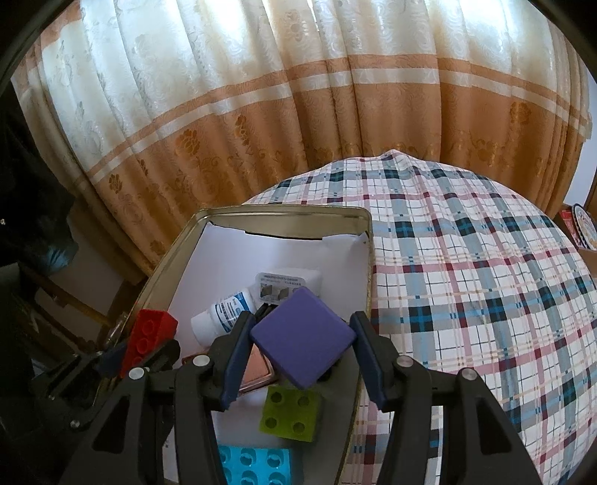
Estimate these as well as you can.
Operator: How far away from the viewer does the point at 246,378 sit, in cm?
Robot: 14.6 centimetres.
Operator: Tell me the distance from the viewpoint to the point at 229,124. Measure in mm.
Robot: 441 millimetres.
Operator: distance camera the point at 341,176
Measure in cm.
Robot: 31.5 centimetres.
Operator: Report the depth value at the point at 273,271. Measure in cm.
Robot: 22.3 centimetres.
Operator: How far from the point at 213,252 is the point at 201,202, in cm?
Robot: 47.1 centimetres.
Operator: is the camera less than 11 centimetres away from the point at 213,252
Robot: Nope.
